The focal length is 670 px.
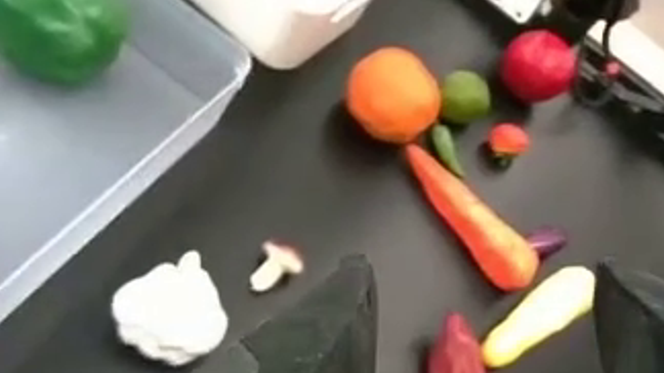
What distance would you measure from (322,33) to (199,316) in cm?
25.4

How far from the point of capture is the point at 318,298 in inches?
3.58

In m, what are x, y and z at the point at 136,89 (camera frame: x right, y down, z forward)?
(-0.139, -0.071, 0.505)

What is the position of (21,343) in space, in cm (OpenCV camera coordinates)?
(-17.1, 8.7, 39.9)

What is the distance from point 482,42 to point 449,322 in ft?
1.09

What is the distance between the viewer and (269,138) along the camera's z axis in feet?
1.72

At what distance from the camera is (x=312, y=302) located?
0.293ft

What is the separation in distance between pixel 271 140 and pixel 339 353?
44.9 centimetres

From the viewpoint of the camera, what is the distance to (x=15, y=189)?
440 millimetres

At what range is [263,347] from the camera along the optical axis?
0.249 feet

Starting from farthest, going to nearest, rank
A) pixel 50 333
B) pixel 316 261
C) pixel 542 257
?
pixel 542 257
pixel 316 261
pixel 50 333

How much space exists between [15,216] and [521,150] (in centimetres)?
39.2

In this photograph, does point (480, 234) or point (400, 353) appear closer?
point (400, 353)

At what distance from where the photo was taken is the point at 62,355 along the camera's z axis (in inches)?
15.83

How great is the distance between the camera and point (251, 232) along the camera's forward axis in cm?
47.8

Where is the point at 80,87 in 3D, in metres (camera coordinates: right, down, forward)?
(-0.172, -0.070, 0.490)

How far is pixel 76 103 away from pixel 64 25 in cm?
6.4

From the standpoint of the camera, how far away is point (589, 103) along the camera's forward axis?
67.5 centimetres

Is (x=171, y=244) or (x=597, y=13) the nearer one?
(x=171, y=244)

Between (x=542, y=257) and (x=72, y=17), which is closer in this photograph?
(x=72, y=17)

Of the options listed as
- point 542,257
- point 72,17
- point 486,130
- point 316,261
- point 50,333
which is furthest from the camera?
point 486,130

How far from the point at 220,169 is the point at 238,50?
3.42 inches

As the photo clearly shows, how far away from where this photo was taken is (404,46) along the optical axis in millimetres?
629
